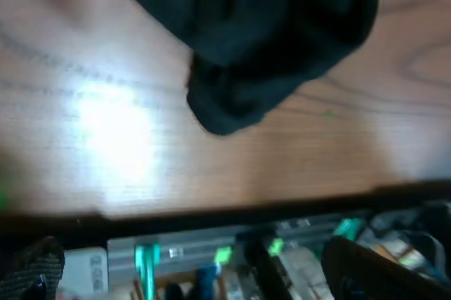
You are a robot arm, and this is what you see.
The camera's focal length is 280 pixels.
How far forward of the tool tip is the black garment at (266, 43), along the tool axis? Approx. 88 mm.
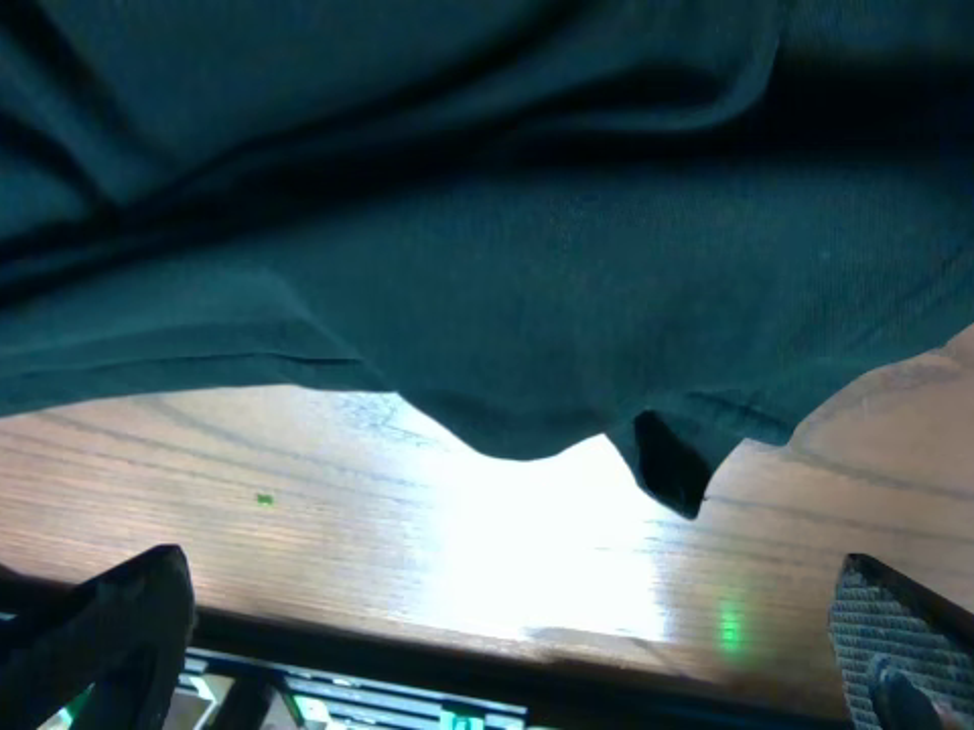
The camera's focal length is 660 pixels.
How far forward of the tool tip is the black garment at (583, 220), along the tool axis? Approx. 92 mm.
